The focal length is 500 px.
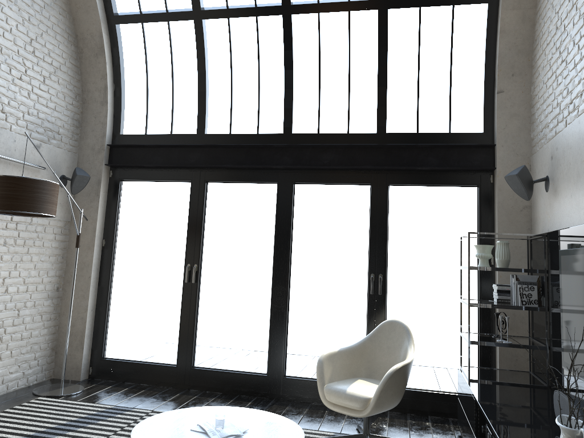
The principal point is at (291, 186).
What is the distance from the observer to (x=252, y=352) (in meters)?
7.70

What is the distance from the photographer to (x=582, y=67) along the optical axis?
3499 mm

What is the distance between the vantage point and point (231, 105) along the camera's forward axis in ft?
18.8

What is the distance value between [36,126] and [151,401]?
9.88ft

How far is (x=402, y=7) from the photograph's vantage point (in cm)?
513

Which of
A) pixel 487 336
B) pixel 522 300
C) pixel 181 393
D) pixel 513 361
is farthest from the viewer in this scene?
pixel 181 393

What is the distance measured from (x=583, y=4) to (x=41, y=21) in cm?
500

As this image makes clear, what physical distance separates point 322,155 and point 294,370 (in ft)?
9.76

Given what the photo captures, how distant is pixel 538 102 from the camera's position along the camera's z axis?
4674 millimetres

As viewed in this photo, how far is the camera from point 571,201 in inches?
145

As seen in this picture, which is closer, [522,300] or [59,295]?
[522,300]

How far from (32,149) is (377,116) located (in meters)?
3.59

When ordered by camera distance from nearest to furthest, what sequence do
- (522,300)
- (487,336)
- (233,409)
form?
1. (233,409)
2. (522,300)
3. (487,336)

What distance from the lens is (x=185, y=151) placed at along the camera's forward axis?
573cm

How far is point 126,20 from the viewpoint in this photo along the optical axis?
5781 millimetres

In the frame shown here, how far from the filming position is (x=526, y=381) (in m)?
3.93

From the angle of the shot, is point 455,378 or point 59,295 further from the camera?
point 455,378

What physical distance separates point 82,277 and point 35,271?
540mm

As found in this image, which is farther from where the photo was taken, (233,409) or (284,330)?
(284,330)

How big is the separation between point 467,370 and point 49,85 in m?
4.99

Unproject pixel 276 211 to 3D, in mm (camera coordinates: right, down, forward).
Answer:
(-163, 277, 5440)

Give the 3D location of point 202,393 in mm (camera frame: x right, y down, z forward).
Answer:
(-935, 2155, 5253)

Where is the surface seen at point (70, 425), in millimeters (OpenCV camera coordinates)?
(-1781, 1920, 4056)
